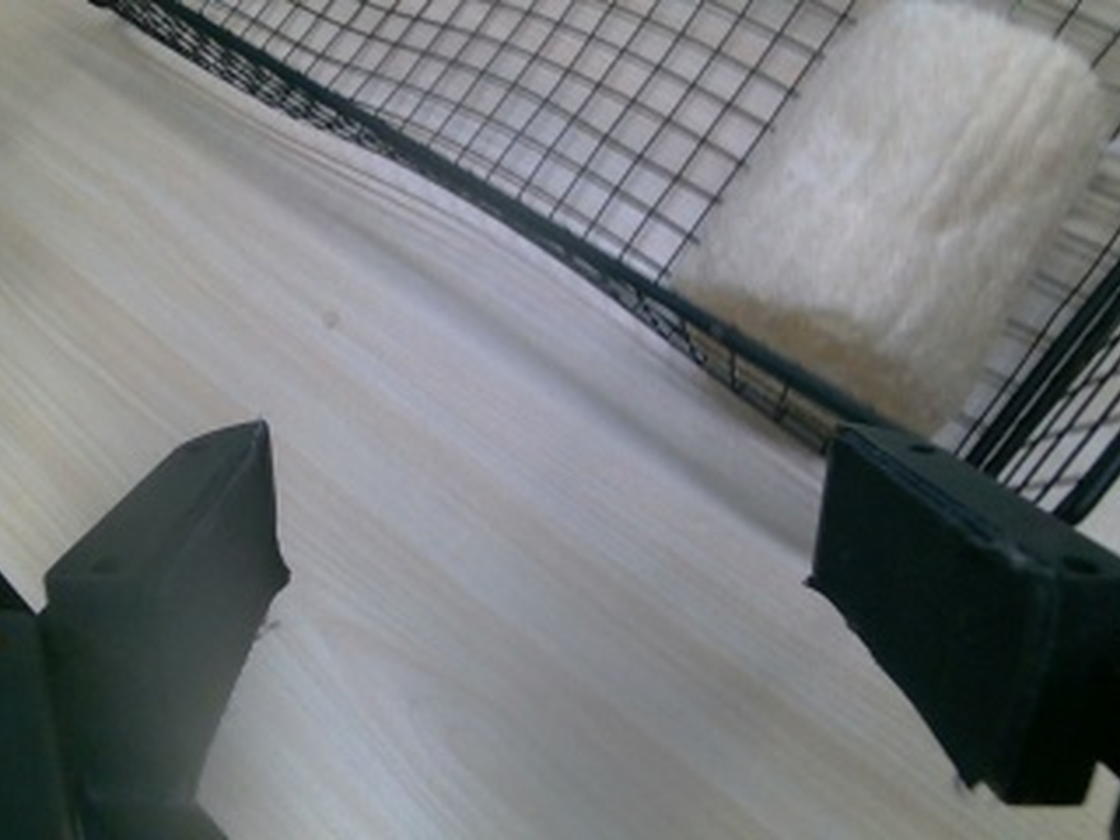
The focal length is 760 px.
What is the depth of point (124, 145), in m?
0.307
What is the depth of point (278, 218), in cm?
27.4
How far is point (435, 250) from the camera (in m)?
0.250
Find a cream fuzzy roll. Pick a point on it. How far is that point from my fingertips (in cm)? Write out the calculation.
Where the fingertips would meet: pixel (538, 463), depth ~ 11.2 cm
Cream fuzzy roll: pixel (880, 229), depth ~ 14.6 cm
Ahead = object depth - fingertip depth = 14.6 - 11.2 = 3.4 cm
Right of the fingertips ~ 6.9 cm
Down from the fingertips ~ -4.3 cm
Distance = sqrt(ahead**2 + right**2 + down**2) = sqrt(3.4**2 + 6.9**2 + (-4.3)**2) = 8.8 cm
